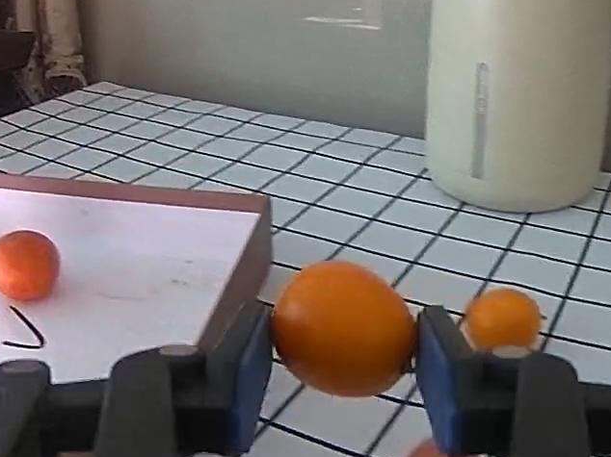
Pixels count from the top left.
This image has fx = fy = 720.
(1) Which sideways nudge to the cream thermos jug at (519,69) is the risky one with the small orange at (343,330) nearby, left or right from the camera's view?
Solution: left
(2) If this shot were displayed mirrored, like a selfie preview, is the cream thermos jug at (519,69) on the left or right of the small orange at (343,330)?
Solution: left
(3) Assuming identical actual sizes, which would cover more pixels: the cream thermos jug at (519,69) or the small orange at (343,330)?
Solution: the small orange
